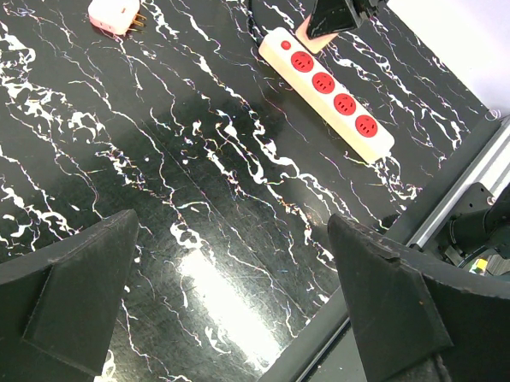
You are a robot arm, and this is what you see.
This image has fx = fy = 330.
**Question:** Determine if the white power strip seen at [281, 49] is positioned left of the end effector.
**Answer:** Nope.

**Question:** How far is the small cube seen at [113, 9] beyond where the jaws currently end, along the gripper axis in inches?
**Answer:** 15.6 inches.

**Question:** Does the small cube seen at [113, 9] appear on the right-hand side relative to the gripper?
**Answer:** Nope.

**Question:** What distance along the pointing axis separates the jaws from the white power strip seen at [281, 49] in inches?
**Answer:** 15.3 inches.

